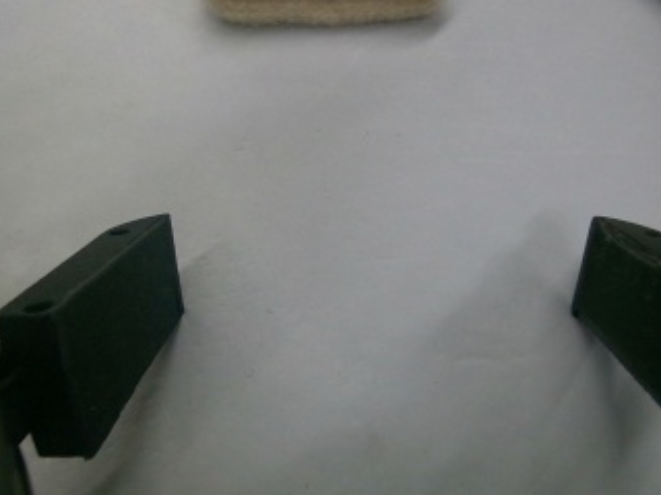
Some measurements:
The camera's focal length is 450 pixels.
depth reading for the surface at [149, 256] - 0.081 m
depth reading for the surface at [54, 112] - 0.125 m
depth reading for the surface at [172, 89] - 0.128 m
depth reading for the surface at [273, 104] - 0.125 m
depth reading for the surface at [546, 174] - 0.115 m
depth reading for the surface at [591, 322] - 0.088 m
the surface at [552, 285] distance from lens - 0.101 m
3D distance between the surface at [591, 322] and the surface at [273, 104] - 0.095 m
